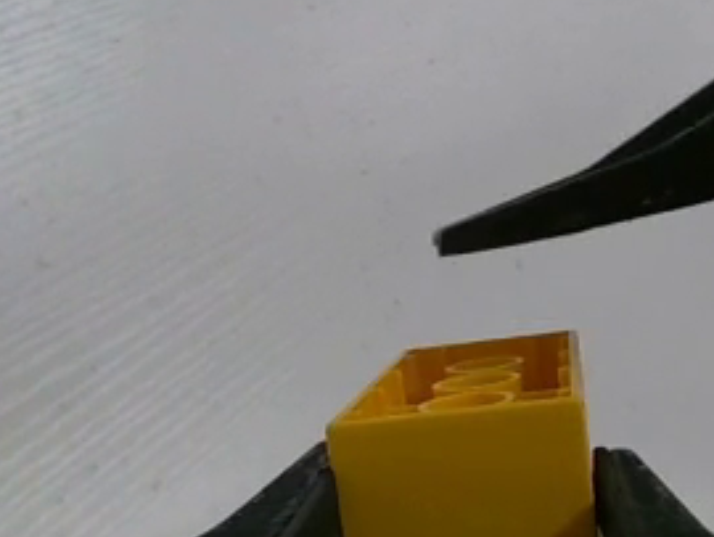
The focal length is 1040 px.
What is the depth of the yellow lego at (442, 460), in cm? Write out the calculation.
True span ≈ 3.0 cm
Endpoints: (338, 474), (587, 441)
Span in pixels = √((587 - 338)² + (474 - 441)²) = 251 px
Distance = focal length · true span / span in pixels = 1040 · 3.0 / 251 = 12.4 cm
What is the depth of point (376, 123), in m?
0.398
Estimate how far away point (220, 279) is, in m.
0.344
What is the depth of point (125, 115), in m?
0.329
